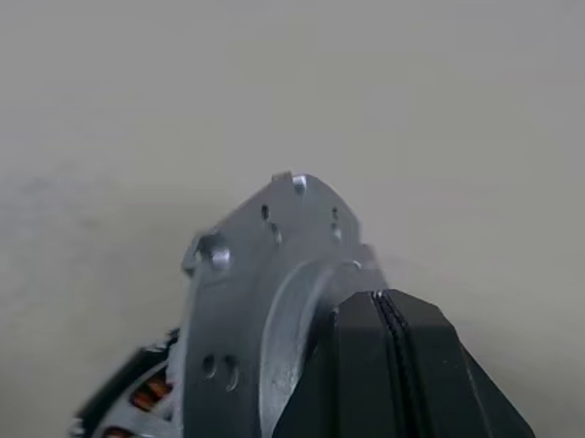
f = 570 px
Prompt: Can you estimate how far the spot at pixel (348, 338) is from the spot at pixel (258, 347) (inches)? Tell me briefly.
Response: That's roughly 0.8 inches.

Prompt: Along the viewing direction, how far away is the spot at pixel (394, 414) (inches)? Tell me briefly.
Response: Looks like 2.5 inches.

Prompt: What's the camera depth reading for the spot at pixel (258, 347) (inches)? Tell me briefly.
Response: It's 3.5 inches away.

